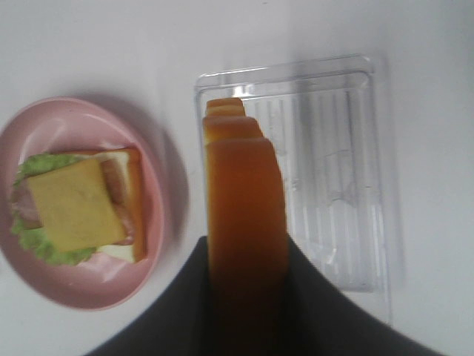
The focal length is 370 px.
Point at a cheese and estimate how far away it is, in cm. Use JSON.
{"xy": [79, 219], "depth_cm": 35.3}
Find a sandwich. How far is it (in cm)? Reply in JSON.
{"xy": [76, 200], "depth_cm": 35.0}
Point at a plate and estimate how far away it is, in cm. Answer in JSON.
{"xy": [55, 124], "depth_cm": 37.8}
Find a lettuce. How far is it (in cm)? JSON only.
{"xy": [33, 239], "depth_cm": 37.6}
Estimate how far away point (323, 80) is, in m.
0.310
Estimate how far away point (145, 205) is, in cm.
36.1
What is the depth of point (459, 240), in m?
0.293
